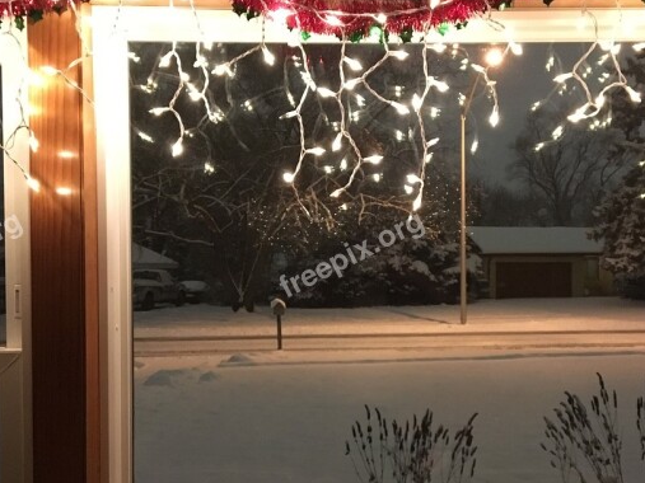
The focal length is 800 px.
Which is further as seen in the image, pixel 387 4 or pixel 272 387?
pixel 272 387

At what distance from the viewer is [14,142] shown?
2084mm

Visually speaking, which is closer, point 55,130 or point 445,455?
point 55,130

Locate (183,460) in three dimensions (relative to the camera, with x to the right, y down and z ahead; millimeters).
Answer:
(-439, 697, 2528)

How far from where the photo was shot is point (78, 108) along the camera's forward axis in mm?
2004

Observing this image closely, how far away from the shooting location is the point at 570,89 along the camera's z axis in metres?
2.28

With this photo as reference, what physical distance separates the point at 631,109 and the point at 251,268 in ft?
3.93

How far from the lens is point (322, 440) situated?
8.17 feet

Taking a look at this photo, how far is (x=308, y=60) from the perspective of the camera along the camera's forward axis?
7.55 ft

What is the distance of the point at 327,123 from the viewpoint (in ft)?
7.63

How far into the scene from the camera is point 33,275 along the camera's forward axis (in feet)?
6.54

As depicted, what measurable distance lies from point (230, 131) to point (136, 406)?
36.0 inches

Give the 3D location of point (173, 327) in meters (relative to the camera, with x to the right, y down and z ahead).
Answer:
(-0.45, 0.26, 2.44)

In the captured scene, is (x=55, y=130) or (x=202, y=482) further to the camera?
(x=202, y=482)

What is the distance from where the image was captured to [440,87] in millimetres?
2243

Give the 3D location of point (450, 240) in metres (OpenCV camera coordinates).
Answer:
(0.38, 0.00, 2.33)

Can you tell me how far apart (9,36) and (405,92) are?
1.04 meters

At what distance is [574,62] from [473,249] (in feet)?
1.97

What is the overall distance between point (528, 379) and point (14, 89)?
65.1 inches

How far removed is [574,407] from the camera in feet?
7.84

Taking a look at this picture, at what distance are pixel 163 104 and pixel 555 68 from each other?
1.12 m
